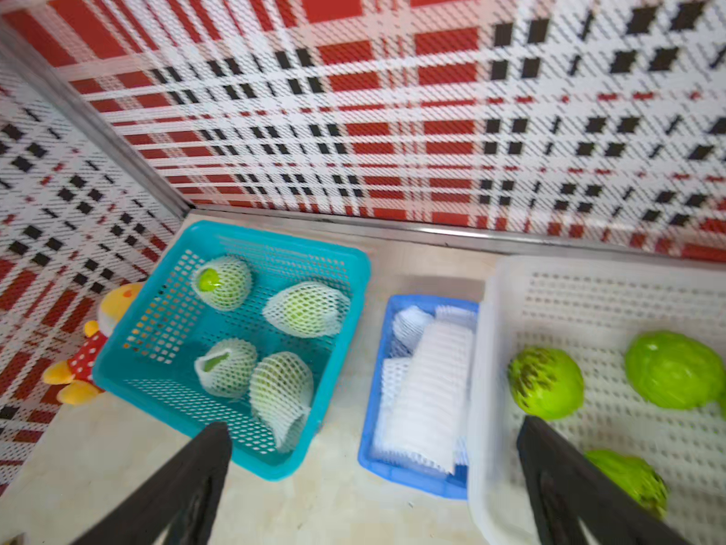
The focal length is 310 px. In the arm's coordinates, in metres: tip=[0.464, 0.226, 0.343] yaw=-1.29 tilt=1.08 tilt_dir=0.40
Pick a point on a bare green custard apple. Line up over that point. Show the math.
Bare green custard apple: at (629, 472)
Spot straight below the gripper: (425, 478)
Offset right in the image ~ 0.179 m
Offset up in the image ~ 0.004 m
Image right, in the arm's axes = (cos(yaw), sin(yaw)) = (cos(-1.29), sin(-1.29)) = (0.277, -0.961)
Image up, in the arm's axes = (-sin(yaw), cos(yaw)) = (0.961, 0.277)
Move = offset right * image right + offset up * image up = 0.179 * (0.277, -0.961) + 0.004 * (0.961, 0.277) = (0.053, -0.171) m
Goal = tip + move = (0.464, 0.226) + (0.053, -0.171) = (0.517, 0.055) m
Length of the move = sqrt(0.053**2 + (-0.171)**2) = 0.179 m
Lined up to begin with (within 0.02 m)? 0.179 >= 0.02, so no
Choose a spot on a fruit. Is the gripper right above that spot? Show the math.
Fruit: at (674, 371)
Spot straight below the gripper: (425, 478)
Offset right in the image ~ 0.247 m
Offset up in the image ~ 0.081 m
Image right, in the arm's axes = (cos(yaw), sin(yaw)) = (cos(-1.29), sin(-1.29)) = (0.277, -0.961)
Image up, in the arm's axes = (-sin(yaw), cos(yaw)) = (0.961, 0.277)
Move = offset right * image right + offset up * image up = 0.247 * (0.277, -0.961) + 0.081 * (0.961, 0.277) = (0.146, -0.215) m
Goal = tip + move = (0.464, 0.226) + (0.146, -0.215) = (0.610, 0.011) m
Length of the move = sqrt(0.146**2 + (-0.215)**2) = 0.260 m
Lined up (within 0.02 m)? 0.260 >= 0.02, so no
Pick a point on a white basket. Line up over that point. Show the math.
White basket: at (575, 305)
Spot straight below the gripper: (425, 478)
Offset right in the image ~ 0.196 m
Offset up in the image ~ 0.166 m
Image right, in the arm's axes = (cos(yaw), sin(yaw)) = (cos(-1.29), sin(-1.29)) = (0.277, -0.961)
Image up, in the arm's axes = (-sin(yaw), cos(yaw)) = (0.961, 0.277)
Move = offset right * image right + offset up * image up = 0.196 * (0.277, -0.961) + 0.166 * (0.961, 0.277) = (0.214, -0.142) m
Goal = tip + move = (0.464, 0.226) + (0.214, -0.142) = (0.678, 0.084) m
Length of the move = sqrt(0.214**2 + (-0.142)**2) = 0.257 m
Lined up to begin with (within 0.02 m)? 0.257 >= 0.02, so no
